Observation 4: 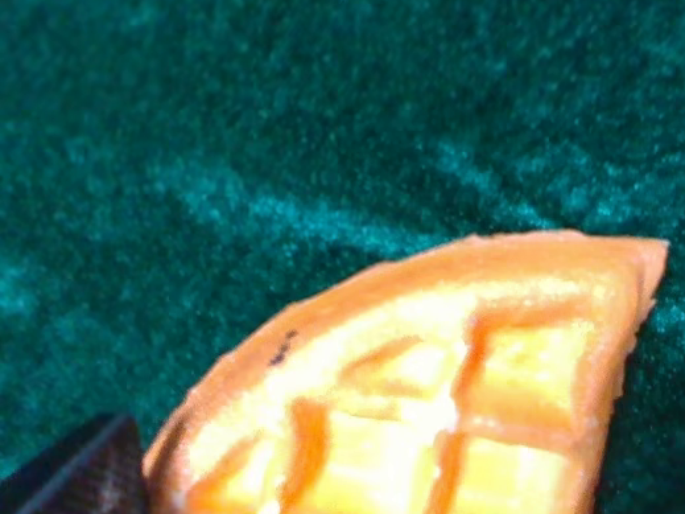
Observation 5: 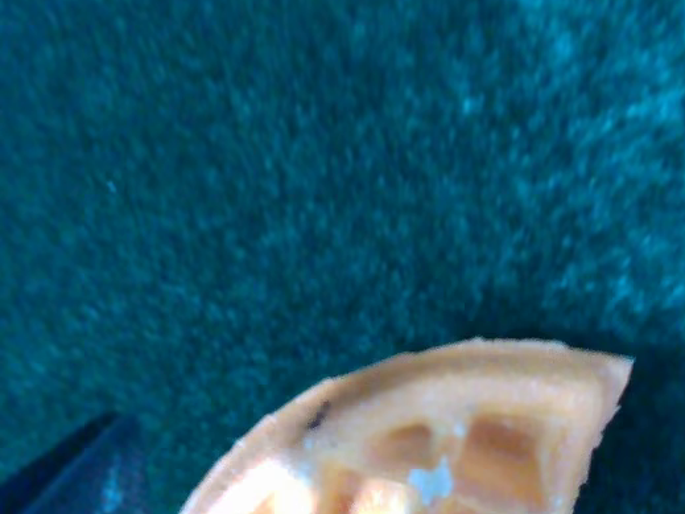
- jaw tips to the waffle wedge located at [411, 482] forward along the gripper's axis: 1 inch
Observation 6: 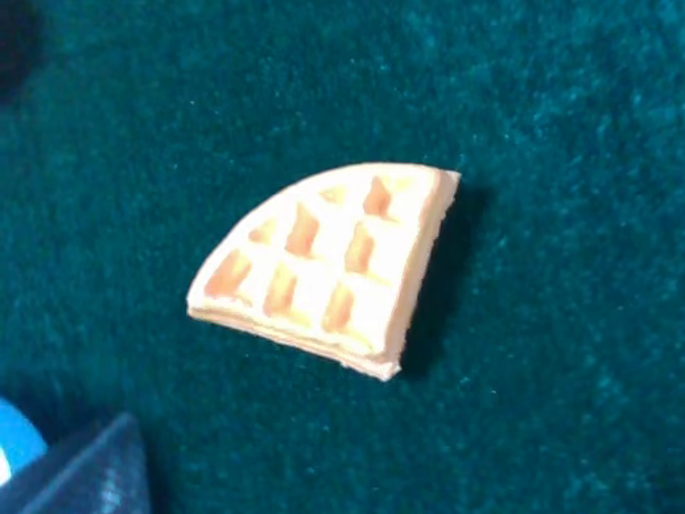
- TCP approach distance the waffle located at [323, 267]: 7 inches
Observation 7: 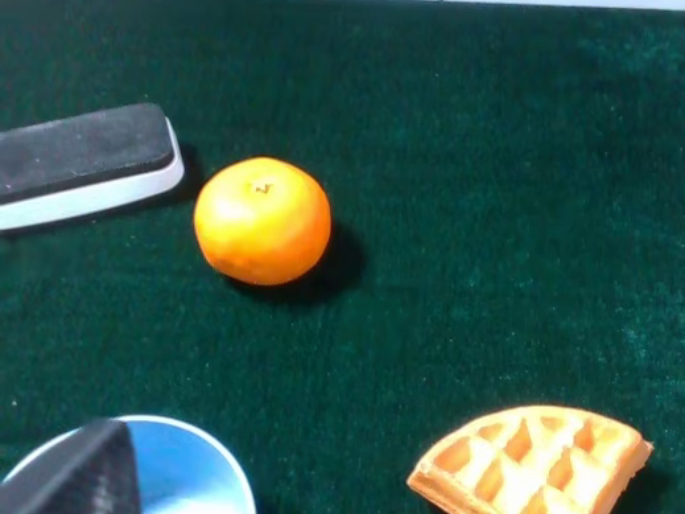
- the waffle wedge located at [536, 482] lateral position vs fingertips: Right: 2 inches
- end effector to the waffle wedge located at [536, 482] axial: 8 inches
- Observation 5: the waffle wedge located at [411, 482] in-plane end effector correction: Left: 0 inches, then down: 1 inch
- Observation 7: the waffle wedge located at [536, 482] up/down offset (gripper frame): Down: 6 inches
